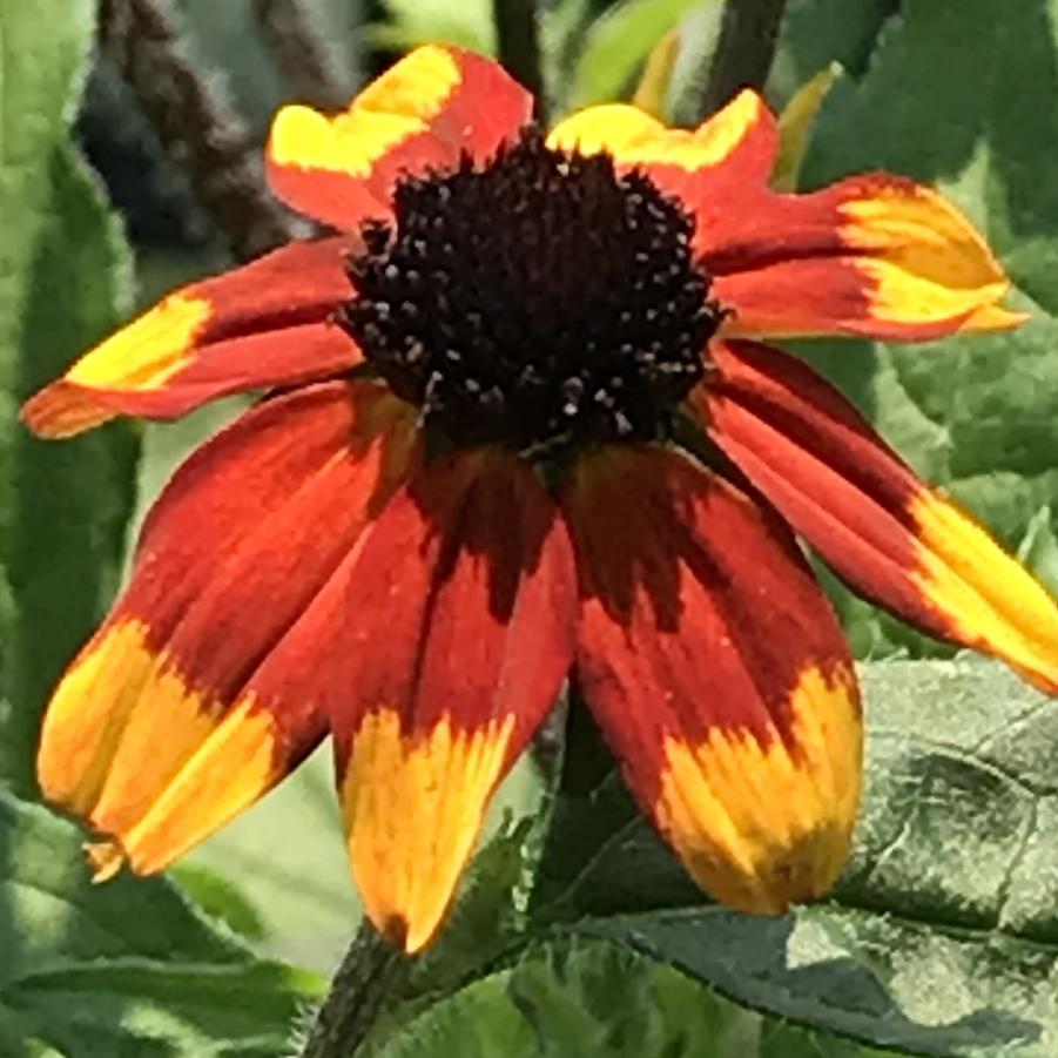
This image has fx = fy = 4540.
> Estimate the true distance between the point at <930, 214> and the red petal with yellow tip near <433, 673>. (Unit: centimeters) No need to be exact.
Around 3 centimetres.
> does the red petal with yellow tip near <433, 673> sit closer to the lens than the point at <34, 296> does
Yes or no?
Yes.
> Along the viewing direction, how far away is the flower disc floret near <534, 298>, in centimeters? No need to be exact.
Roughly 17 centimetres from the viewpoint.
> I want to know how far the point at <930, 214> is from the camera. (Unit: centimeters) No need to be exact.
The depth is 18 centimetres.
> Range to the point at <857, 489>, in centimeters? No need to be exact.
Roughly 17 centimetres.
